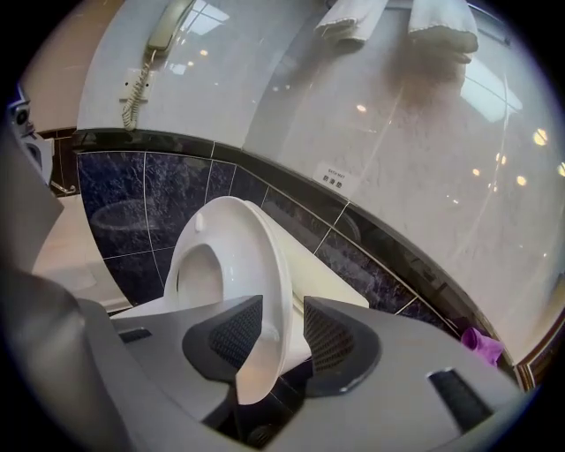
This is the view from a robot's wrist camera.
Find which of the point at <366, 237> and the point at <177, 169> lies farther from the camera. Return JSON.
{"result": "point at <177, 169>"}
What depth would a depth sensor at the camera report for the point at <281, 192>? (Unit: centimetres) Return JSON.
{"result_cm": 36.7}
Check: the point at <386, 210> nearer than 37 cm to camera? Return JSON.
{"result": true}
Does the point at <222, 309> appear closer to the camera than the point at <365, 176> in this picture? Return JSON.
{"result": true}
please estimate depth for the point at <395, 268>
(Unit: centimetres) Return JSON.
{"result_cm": 20.3}
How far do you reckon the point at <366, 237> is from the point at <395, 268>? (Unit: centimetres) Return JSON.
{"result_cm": 8.3}
